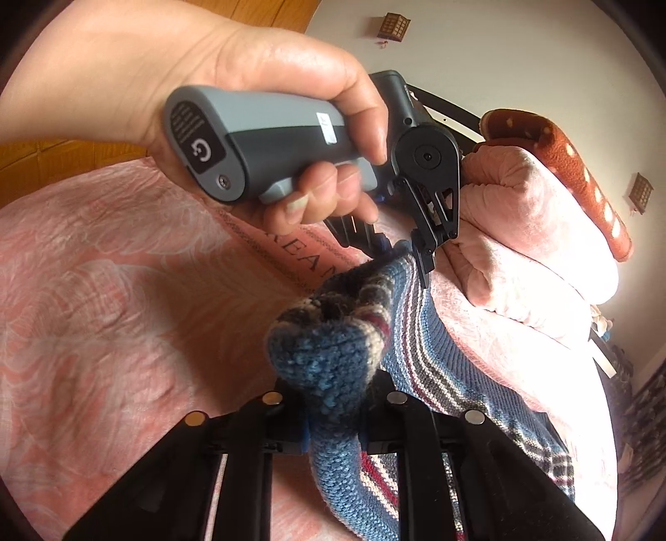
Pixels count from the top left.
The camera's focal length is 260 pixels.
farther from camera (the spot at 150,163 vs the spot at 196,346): The spot at 150,163
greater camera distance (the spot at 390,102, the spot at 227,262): The spot at 227,262
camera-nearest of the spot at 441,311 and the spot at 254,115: The spot at 254,115
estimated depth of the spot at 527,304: 444 millimeters
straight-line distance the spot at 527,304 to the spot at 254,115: 601 millimeters
